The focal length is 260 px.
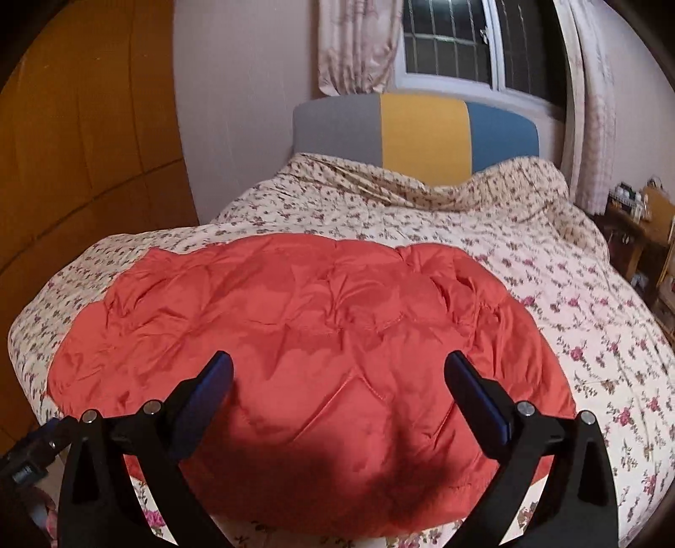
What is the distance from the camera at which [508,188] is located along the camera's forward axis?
2.904 feet

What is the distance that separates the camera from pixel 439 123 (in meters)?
0.876

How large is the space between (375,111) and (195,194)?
1.390m

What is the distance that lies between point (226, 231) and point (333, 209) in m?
0.339

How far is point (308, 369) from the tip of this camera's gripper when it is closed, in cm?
4.1

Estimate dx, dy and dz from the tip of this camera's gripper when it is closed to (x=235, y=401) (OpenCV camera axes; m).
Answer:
(-0.061, 0.034, 0.007)

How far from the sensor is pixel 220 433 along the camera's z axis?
0.393ft

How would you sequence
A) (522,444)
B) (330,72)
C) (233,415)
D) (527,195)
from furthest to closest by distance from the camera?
(330,72) → (527,195) → (233,415) → (522,444)

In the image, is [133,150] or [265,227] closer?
[265,227]

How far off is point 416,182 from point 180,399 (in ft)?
3.307

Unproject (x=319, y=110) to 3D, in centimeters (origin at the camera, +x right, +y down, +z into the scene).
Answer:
(-7.5, -75.5, 95.9)

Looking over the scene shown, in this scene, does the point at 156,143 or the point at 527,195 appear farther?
the point at 156,143

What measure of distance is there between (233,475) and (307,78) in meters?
1.551

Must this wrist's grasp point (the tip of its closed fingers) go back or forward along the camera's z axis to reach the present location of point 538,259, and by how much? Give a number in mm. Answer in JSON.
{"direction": "forward", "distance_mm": 261}

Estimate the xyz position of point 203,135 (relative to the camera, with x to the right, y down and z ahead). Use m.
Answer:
(-0.875, -0.979, 1.362)

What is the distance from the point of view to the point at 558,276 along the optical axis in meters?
0.348

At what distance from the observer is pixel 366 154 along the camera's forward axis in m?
0.977

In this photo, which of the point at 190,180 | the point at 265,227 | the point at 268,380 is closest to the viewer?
the point at 268,380

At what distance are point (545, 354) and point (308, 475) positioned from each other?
0.194 meters

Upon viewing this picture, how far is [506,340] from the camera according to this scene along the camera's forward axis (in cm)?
18.0

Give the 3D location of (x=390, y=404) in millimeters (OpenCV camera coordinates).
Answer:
(33, 74, 146)

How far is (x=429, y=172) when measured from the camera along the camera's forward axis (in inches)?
37.30

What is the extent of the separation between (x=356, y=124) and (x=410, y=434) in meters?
1.111

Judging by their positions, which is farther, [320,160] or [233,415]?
[320,160]

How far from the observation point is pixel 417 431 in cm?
13.1

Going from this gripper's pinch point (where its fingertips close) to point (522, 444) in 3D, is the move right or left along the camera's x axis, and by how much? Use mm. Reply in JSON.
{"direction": "right", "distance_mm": 49}

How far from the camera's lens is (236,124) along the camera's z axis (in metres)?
1.296
